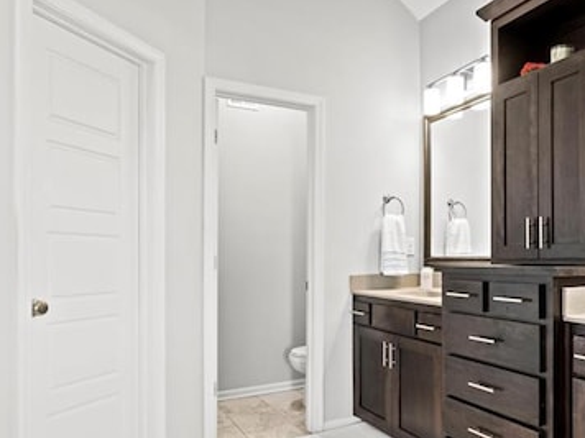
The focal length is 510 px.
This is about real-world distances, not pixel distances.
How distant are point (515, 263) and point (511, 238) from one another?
12 centimetres

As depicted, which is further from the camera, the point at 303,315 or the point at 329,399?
the point at 303,315

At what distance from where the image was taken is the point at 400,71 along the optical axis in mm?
3520

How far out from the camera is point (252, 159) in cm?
417

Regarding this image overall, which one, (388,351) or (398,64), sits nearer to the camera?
(388,351)

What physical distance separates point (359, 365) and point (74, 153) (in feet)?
6.59

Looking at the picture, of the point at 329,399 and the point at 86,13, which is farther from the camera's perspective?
the point at 329,399

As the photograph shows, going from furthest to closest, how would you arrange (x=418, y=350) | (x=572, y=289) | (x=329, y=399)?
(x=329, y=399) → (x=418, y=350) → (x=572, y=289)

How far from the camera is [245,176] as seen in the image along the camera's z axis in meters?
4.15

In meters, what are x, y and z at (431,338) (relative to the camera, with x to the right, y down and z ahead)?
(0.72, 0.62, 2.52)

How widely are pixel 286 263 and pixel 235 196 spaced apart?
2.25 ft

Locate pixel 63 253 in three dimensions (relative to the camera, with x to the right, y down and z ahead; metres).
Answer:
(-0.90, 0.15, 2.12)

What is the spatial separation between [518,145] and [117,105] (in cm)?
183

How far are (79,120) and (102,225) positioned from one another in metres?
0.44

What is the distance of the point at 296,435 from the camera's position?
304 centimetres

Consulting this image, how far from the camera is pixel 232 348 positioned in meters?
3.97

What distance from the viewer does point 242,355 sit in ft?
13.1

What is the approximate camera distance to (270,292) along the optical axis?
13.6 ft

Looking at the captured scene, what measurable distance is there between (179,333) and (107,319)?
1.32 feet

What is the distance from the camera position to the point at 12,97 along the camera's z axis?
1872 millimetres

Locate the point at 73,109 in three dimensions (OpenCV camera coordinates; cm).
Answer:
(-87, -43, 220)

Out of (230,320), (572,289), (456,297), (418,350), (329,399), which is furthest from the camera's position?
(230,320)

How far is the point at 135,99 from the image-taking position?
2526 millimetres
